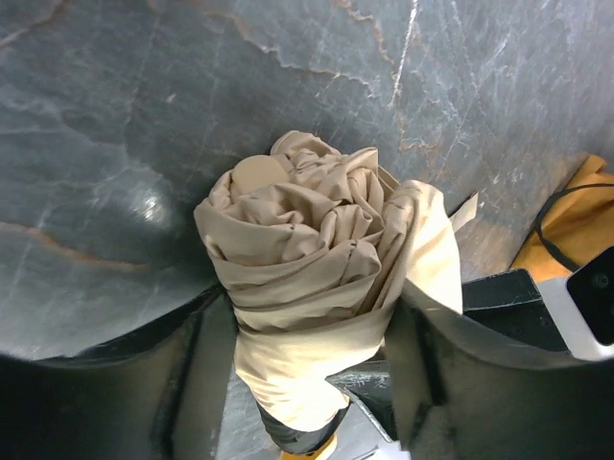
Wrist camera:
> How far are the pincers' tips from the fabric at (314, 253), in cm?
About 4.7 cm straight-line.
